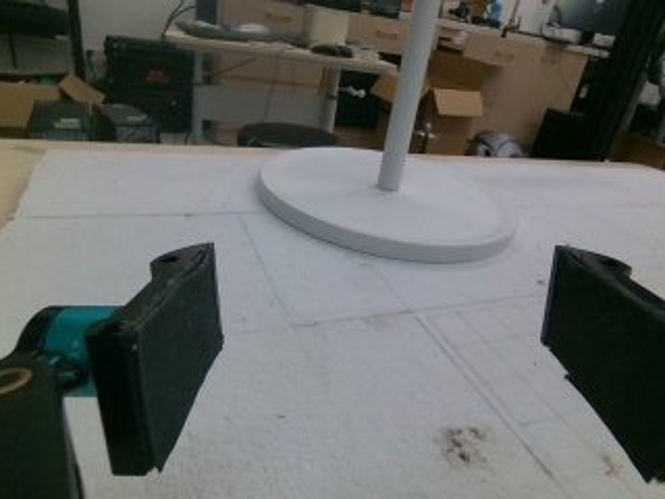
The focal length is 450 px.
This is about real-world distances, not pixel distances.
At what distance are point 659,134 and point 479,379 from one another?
366.2 centimetres

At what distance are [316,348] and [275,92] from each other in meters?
1.969

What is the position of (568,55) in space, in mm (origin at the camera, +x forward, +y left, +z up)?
(3009, -1598, 1316)

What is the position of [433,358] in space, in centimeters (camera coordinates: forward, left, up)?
(20.6, -4.6, -5.0)

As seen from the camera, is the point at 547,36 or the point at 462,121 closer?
the point at 462,121

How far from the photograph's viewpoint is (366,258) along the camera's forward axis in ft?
0.920

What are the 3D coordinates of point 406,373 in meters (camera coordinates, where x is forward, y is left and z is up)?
(0.195, -0.032, -0.054)

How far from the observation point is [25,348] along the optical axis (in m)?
0.076

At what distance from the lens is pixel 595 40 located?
3.312m

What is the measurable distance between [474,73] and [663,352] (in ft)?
8.603

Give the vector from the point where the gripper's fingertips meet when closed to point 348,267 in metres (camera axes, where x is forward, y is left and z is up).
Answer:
(0.155, 0.002, -0.003)

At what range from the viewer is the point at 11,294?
205 millimetres

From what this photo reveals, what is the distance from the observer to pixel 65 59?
2.674 metres

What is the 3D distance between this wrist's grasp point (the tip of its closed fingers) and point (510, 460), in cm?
10.0

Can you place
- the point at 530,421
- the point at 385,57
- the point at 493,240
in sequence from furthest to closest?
1. the point at 385,57
2. the point at 493,240
3. the point at 530,421

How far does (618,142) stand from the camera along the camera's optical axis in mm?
2512

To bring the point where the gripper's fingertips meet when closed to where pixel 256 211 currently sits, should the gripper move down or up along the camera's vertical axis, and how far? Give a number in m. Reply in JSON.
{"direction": "up", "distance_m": 0.035}

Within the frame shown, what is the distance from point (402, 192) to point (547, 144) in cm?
305.4

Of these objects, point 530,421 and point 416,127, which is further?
point 416,127

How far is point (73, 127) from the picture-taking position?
1.355 metres

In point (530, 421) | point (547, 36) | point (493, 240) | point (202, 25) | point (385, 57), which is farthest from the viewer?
point (547, 36)

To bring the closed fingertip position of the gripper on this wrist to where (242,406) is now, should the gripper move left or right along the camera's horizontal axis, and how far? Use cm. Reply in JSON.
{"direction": "left", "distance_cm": 4.5}

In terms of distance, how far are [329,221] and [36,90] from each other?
2.230m

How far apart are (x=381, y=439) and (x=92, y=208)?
0.759 ft

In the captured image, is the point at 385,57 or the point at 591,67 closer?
the point at 385,57

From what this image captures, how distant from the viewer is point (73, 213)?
0.280 metres

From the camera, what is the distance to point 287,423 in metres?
0.163
